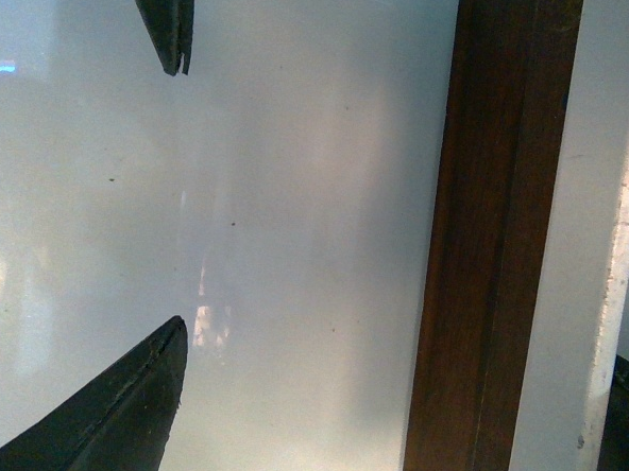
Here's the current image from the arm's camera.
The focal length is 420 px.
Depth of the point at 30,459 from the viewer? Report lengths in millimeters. 62 mm
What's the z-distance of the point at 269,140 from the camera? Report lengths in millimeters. 214 mm
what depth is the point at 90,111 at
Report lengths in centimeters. 17.5 cm
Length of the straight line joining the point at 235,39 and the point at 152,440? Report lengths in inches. 7.0 in
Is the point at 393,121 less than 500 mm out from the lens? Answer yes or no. Yes
